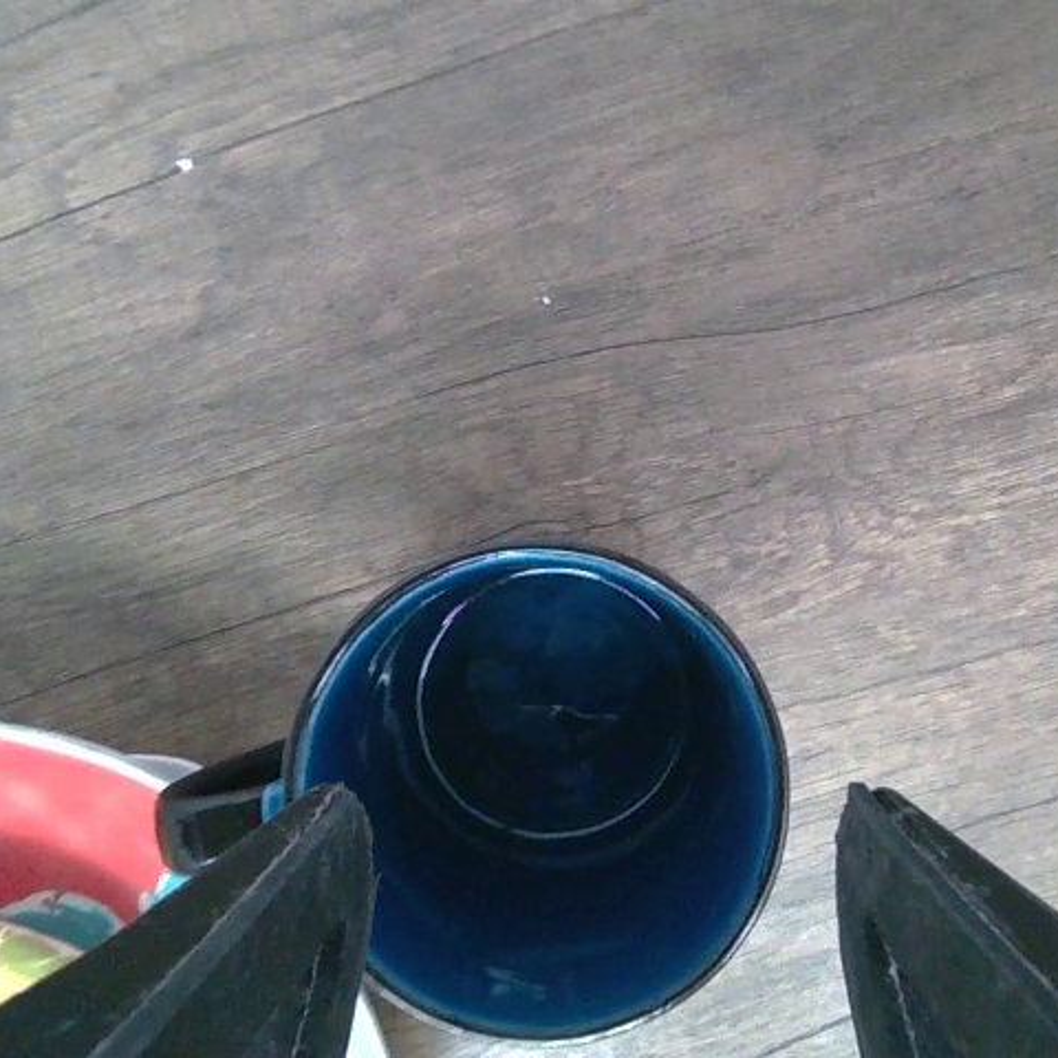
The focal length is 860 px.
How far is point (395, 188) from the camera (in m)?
0.233
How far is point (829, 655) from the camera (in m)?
0.236
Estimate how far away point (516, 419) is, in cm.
23.4
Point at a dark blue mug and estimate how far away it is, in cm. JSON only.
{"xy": [554, 737], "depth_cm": 22.7}
